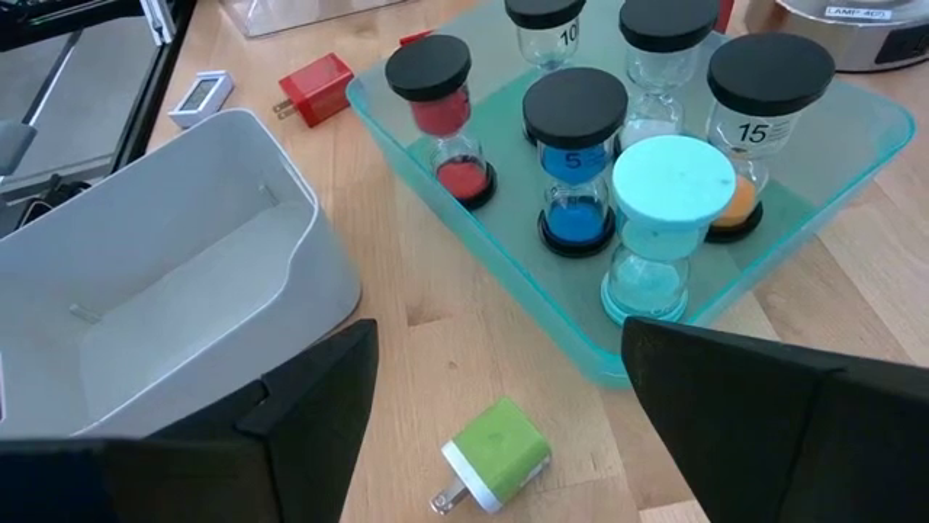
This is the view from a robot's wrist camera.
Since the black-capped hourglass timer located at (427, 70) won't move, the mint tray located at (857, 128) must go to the left in the image to meet it.
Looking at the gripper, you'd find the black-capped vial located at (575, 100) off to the right in this shot.
